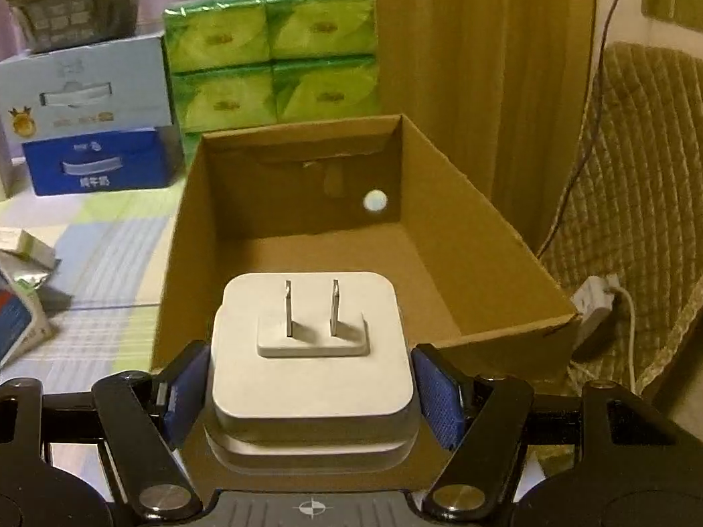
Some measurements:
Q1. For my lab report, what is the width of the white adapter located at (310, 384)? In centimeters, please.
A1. 5 centimeters

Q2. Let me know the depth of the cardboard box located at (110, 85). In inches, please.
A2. 24 inches

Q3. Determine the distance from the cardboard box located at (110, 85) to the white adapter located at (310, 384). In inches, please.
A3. 24 inches

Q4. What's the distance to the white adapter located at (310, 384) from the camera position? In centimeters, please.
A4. 12 centimeters

